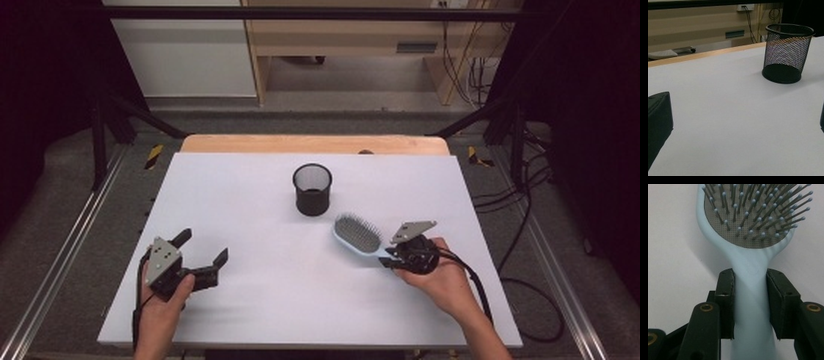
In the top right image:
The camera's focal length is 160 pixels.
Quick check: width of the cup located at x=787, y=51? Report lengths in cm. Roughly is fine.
8 cm
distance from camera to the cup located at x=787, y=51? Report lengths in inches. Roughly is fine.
11 in
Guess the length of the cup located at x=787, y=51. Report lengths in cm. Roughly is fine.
13 cm
